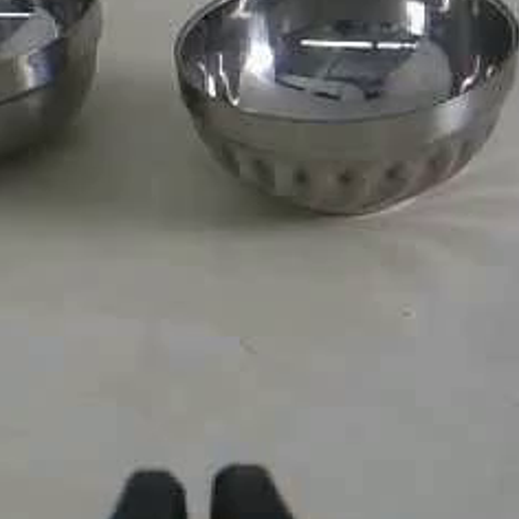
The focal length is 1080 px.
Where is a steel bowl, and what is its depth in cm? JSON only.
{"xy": [344, 86], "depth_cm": 47.0}
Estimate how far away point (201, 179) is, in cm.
48.6
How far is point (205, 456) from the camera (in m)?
0.353
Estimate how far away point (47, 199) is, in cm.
48.5
